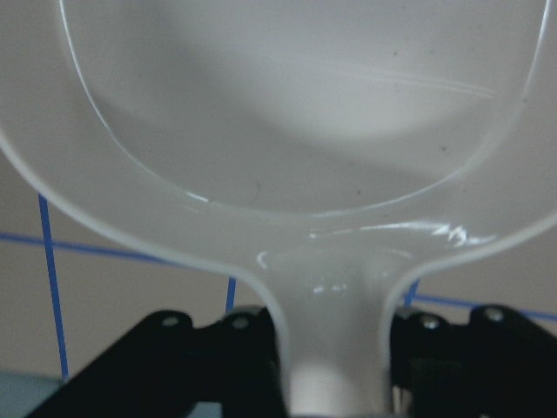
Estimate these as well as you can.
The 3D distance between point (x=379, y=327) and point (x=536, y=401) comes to 1.6 inches.
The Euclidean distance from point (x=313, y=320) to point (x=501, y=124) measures 5.2 inches.
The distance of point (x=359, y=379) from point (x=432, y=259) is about 2.0 inches.
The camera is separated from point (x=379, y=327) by 4.6 inches.
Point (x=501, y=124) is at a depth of 7.4 inches.
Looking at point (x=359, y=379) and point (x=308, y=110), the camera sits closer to point (x=359, y=379).
